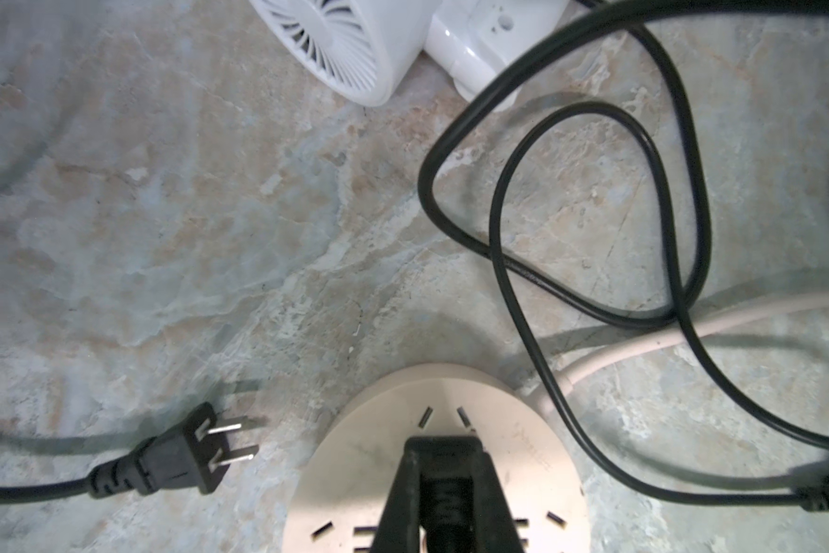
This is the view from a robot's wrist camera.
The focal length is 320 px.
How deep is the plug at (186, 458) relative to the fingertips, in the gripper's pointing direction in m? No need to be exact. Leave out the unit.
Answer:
0.01
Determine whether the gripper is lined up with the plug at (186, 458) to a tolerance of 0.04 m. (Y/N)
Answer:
N.
